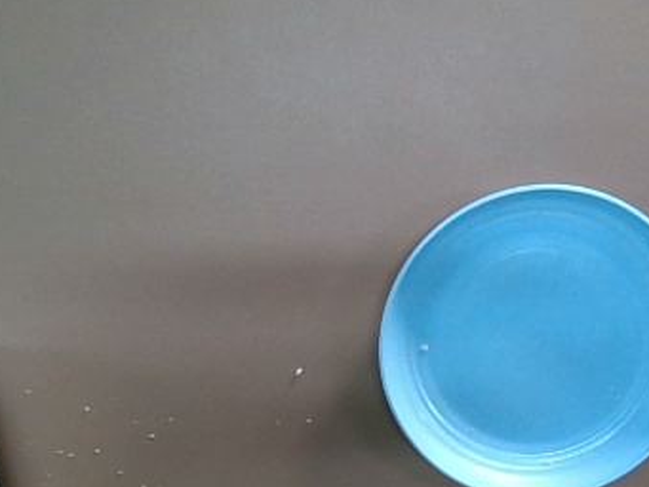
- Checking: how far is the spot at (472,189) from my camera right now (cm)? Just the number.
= 44.5
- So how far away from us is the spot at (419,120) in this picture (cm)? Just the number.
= 44.3
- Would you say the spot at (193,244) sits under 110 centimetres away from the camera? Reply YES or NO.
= YES.
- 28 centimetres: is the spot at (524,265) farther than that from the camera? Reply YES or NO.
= YES.
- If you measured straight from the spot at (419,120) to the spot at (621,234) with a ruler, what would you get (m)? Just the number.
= 0.139
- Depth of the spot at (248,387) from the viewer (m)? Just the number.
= 0.469
